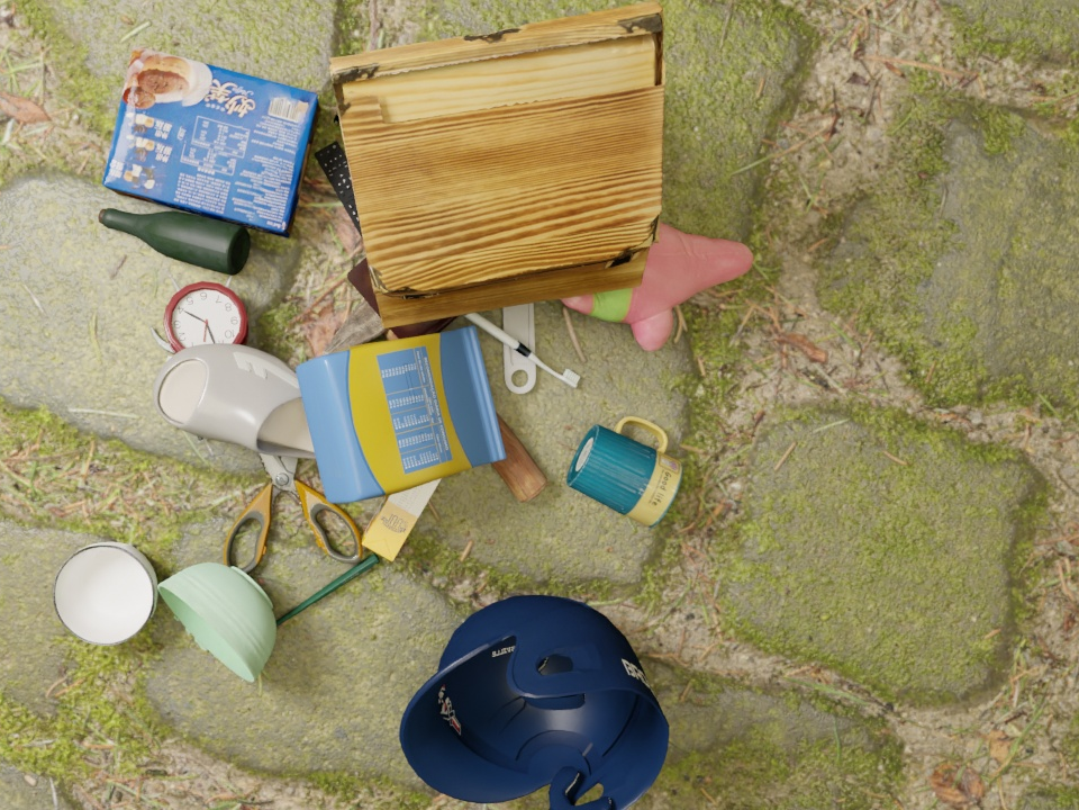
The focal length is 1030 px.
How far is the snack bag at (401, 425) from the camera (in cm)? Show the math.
Opposite edges: (311, 437), (492, 393)
True span ≈ 19.9 cm
Apparent span = sqrt((492 - 311)^2 + (437 - 393)^2) = 186 px
Depth = focal length * true span / apparent span = 1030 * 19.9 / 186 = 110.2 cm
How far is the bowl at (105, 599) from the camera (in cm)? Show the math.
Opposite edges: (53, 593), (157, 593)
True span ≈ 11.8 cm
Apparent span = 157 - 53 = 104 px
Depth = focal length * true span / apparent span = 1030 * 11.8 / 104 = 116.9 cm
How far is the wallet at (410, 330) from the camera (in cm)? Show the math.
Opposite edges: (348, 272), (439, 332)
True span ≈ 12.0 cm
Apparent span = sqrt((439 - 348)^2 + (332 - 272)^2) = 109 px
Depth = focal length * true span / apparent span = 1030 * 12.0 / 109 = 113.4 cm
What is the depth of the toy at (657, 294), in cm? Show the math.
Opposite edges: (563, 302), (753, 258)
True span ≈ 21.5 cm
Apparent span = sqrt((753 - 563)^2 + (302 - 258)^2) = 195 px
Depth = focal length * true span / apparent span = 1030 * 21.5 / 195 = 113.6 cm
